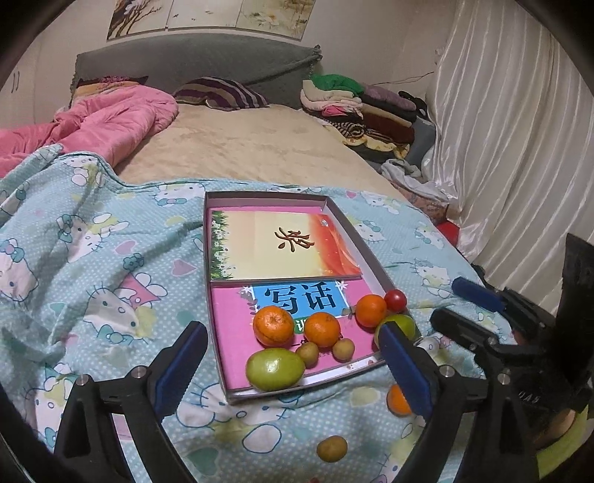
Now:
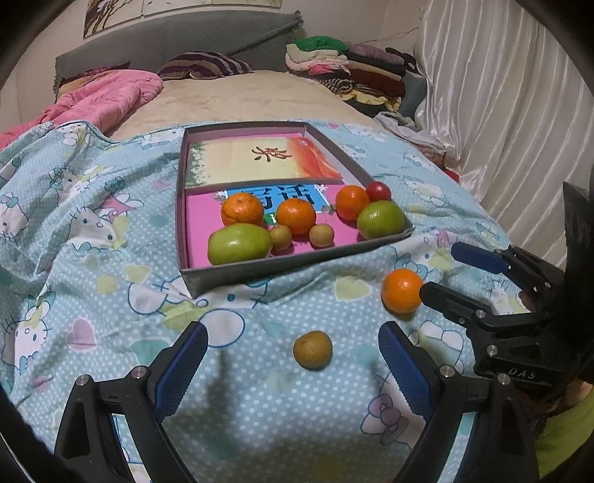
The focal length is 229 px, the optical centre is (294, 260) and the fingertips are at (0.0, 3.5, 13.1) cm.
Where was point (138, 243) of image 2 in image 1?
[168, 344]
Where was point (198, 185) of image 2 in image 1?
[224, 279]
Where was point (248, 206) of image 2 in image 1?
[282, 326]
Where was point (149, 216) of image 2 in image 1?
[175, 311]
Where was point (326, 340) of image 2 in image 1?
[343, 442]
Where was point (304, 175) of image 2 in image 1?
[327, 272]
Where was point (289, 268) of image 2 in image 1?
[317, 387]
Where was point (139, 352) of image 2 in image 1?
[195, 461]
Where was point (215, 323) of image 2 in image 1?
[258, 437]
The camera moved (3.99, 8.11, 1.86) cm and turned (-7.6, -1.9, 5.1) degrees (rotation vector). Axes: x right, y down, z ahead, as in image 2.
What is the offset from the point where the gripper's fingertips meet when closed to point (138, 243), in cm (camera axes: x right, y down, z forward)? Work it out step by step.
Same point in image 1: (168, 344)
Lens distortion: too large to triangulate
Depth by eye ≈ 17.6 cm
Right of the camera ≈ -14.6 cm
Down from the camera ≈ -1.5 cm
From the fingertips = (right, down, depth) - fingertips = (-14.6, -1.5, 17.6) - (0.0, 3.5, 13.1) = (-14.6, -5.0, 4.5) cm
Between the fingers? no
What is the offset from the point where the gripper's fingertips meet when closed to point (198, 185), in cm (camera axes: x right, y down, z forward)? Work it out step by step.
Same point in image 1: (224, 279)
Lens distortion: too large to triangulate
Depth by eye ≈ 23.7 cm
Right of the camera ≈ -11.1 cm
Down from the camera ≈ -8.6 cm
From the fingertips = (right, down, depth) - fingertips = (-11.1, -8.6, 23.7) - (0.0, 3.5, 13.1) = (-11.1, -12.1, 10.6) cm
Between the fingers? no
